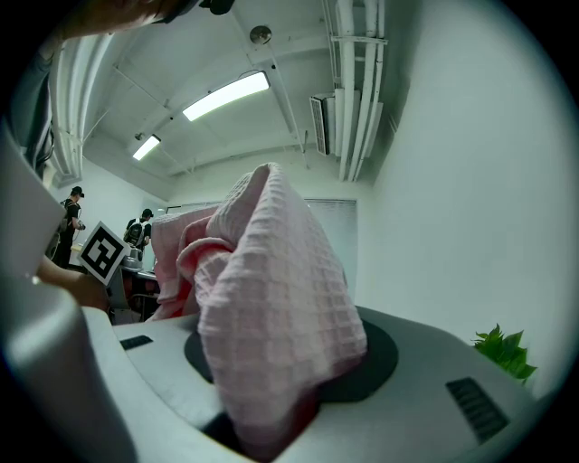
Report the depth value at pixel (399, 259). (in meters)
1.129 meters
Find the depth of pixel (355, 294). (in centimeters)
175.9 centimeters
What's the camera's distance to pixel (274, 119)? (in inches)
76.7 inches
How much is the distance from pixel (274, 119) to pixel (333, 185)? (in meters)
1.548 meters
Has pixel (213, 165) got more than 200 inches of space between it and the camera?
No
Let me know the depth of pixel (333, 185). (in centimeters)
228.3 centimeters
